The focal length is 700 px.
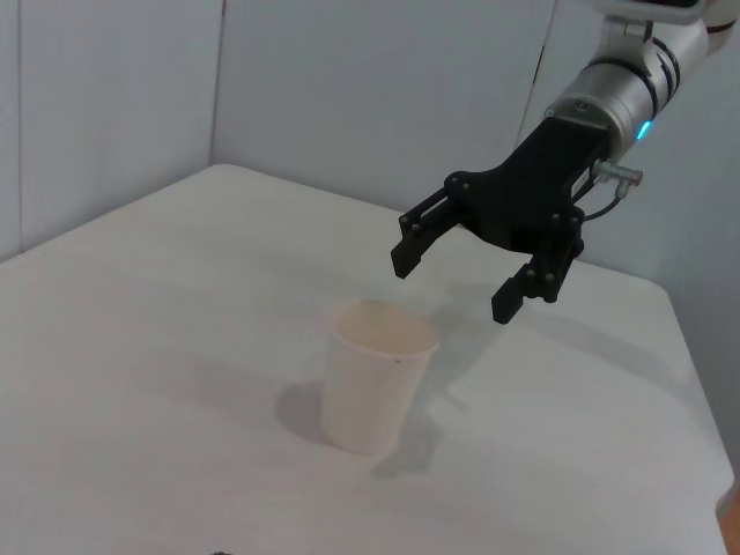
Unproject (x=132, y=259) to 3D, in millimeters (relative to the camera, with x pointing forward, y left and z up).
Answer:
(636, 207, 19)

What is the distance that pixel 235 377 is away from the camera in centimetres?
50.4

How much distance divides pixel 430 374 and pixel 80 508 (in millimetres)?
286

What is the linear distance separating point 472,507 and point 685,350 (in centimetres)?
39.2

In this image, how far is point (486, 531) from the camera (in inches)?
16.45

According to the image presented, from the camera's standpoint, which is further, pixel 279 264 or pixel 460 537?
pixel 279 264

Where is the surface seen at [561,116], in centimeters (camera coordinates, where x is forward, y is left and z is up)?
(44.7, -12.5, 10.4)

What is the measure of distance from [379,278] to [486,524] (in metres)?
0.33

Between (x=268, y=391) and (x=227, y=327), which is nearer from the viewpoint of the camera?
(x=268, y=391)

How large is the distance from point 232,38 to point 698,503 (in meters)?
0.71

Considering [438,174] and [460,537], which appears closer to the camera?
[460,537]

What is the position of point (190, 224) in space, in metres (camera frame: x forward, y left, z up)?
(0.735, 0.179, 0.058)

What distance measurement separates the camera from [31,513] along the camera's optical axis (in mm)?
358

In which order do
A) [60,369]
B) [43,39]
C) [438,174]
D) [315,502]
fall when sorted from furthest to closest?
[438,174] → [43,39] → [60,369] → [315,502]

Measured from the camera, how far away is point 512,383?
582mm

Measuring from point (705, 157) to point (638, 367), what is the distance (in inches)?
11.68

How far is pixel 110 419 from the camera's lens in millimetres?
436

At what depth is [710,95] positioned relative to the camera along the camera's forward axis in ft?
2.57

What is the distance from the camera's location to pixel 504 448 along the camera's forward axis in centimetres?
49.8

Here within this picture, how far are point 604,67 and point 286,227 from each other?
1.358 feet

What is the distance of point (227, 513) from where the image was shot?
1.267ft

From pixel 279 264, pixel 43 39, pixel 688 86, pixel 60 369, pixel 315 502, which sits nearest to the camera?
pixel 315 502

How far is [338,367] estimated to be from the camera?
1.417 feet
